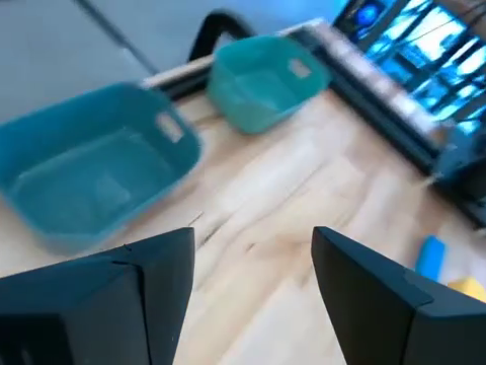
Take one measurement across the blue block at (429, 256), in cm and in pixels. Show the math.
Physical size ≈ 2.9 cm
Endpoints: (419, 254), (443, 260)
Size in pixels = sqrt((443 - 419)^2 + (260 - 254)^2) = 25 px
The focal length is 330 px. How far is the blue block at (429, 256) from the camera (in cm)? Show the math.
Distance from the camera = focal length * physical size / size in pixels = 330 * 2.9 / 25 = 38.3 cm
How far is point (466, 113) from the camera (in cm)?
153.6
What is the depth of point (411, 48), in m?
2.463
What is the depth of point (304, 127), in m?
0.467
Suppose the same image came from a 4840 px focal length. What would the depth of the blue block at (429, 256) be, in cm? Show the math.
Distance from the camera = focal length * physical size / size in pixels = 4840 * 2.9 / 25 = 561.4 cm
